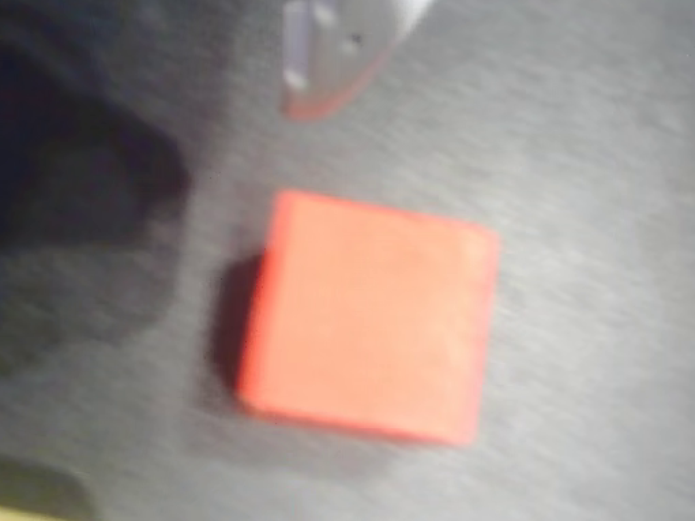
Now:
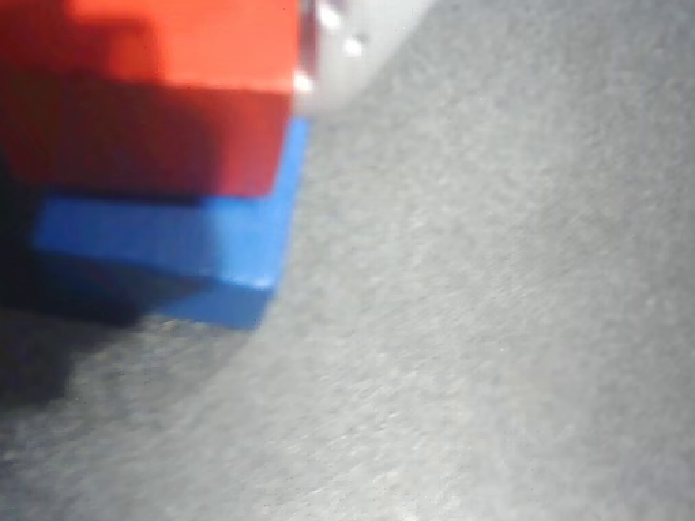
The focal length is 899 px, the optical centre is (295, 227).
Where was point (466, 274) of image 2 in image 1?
out of view
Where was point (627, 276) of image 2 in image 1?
out of view
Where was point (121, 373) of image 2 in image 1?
out of view
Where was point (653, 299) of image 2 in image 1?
out of view
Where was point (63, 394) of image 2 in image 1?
out of view
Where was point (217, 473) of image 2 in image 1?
out of view
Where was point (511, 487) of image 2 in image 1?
out of view
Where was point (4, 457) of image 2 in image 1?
out of view
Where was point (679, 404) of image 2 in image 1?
out of view
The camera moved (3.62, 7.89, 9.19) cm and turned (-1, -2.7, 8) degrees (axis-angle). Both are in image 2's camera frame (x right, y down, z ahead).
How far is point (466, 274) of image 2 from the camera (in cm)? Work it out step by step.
Same point in image 1: out of view, so can't triangulate
Depth by eye ≈ 11.8 cm
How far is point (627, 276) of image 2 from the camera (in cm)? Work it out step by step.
Same point in image 1: out of view, so can't triangulate
Depth by eye ≈ 12.0 cm
